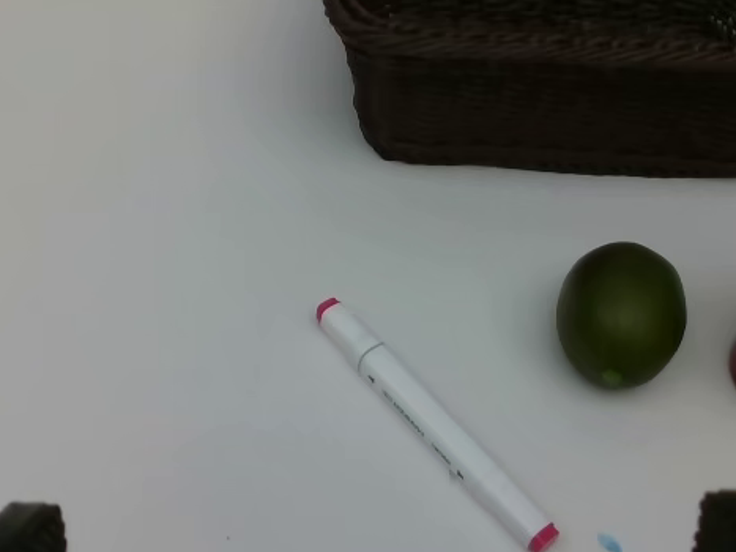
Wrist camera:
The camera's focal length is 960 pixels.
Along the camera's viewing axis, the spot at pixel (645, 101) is 508mm out.
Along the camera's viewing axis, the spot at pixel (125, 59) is 596mm out.
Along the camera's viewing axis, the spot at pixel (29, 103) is 560mm out.
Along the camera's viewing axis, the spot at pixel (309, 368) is 470mm out.
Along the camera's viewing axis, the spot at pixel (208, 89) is 590mm out.
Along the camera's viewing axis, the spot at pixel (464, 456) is 435mm out.
